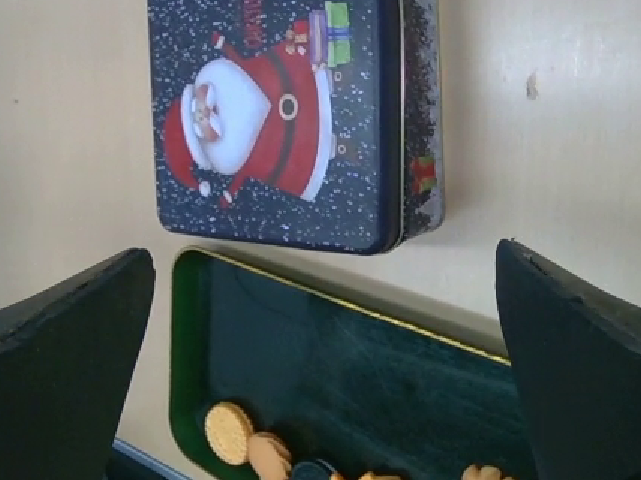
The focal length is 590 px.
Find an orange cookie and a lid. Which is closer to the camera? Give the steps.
Orange cookie: pixel (228, 428), depth: about 44.6 cm
Lid: pixel (274, 24), depth: about 30.7 cm
Depths: 30.7 < 44.6
Closer: lid
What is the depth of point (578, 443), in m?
0.097
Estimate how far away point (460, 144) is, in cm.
32.5
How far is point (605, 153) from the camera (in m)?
0.282
